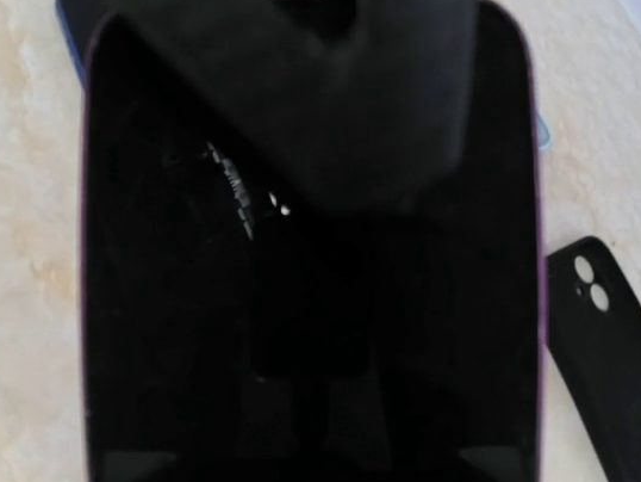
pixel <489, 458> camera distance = 8.8cm.
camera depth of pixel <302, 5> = 8.8cm.
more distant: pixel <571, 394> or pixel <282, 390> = Pixel <571, 394>.
